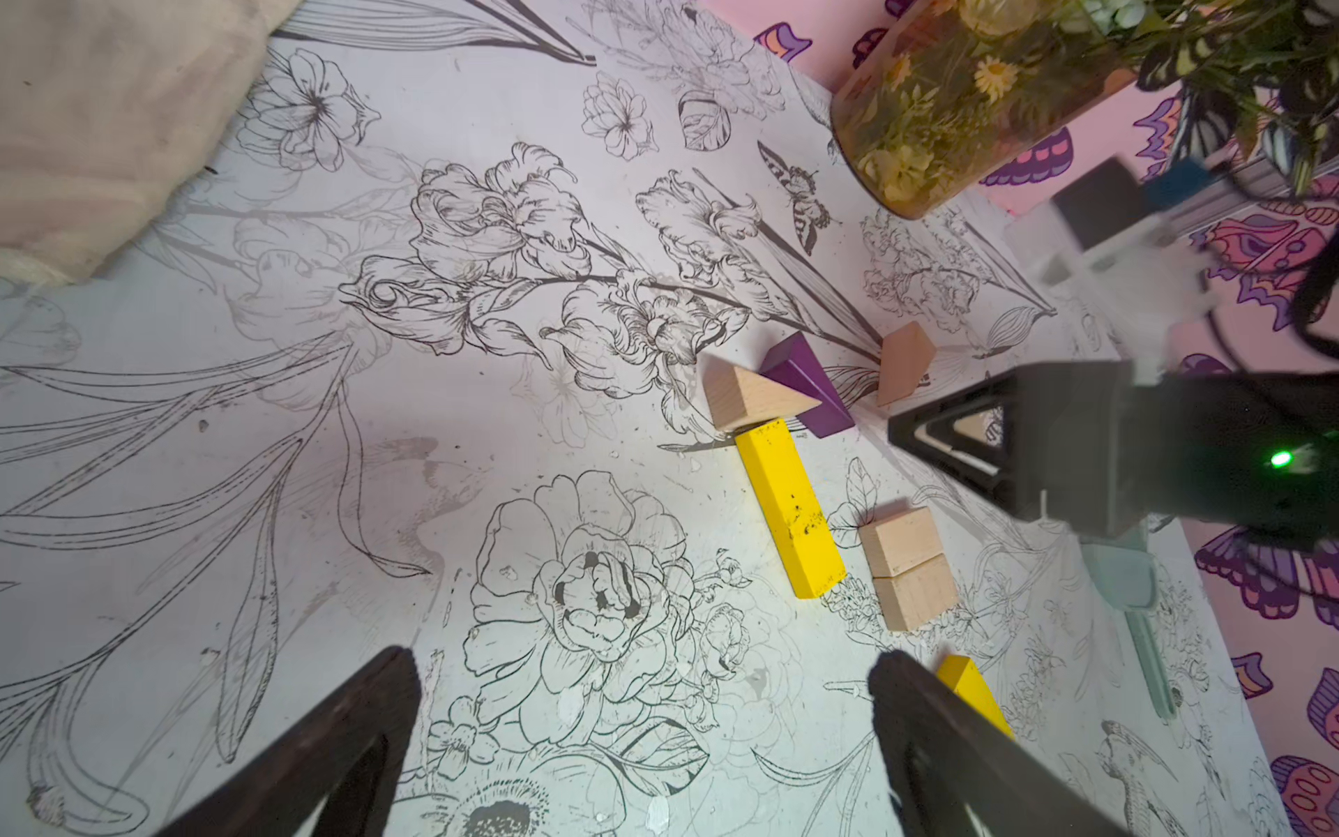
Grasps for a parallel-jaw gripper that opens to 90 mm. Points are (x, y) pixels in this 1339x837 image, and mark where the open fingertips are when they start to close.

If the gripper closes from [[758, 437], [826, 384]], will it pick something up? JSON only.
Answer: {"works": false, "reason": "finger_hits_object"}

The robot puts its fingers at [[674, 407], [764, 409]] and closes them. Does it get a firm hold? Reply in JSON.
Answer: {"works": false, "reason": "finger_hits_object"}

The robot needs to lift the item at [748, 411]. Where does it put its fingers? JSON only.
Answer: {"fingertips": [[716, 353], [780, 458]]}

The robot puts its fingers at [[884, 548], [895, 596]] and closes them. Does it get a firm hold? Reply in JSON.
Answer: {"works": false, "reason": "too_narrow"}

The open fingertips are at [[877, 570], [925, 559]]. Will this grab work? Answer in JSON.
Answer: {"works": false, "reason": "too_narrow"}

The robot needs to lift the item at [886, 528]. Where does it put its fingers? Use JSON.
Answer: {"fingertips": [[873, 511], [907, 636]]}

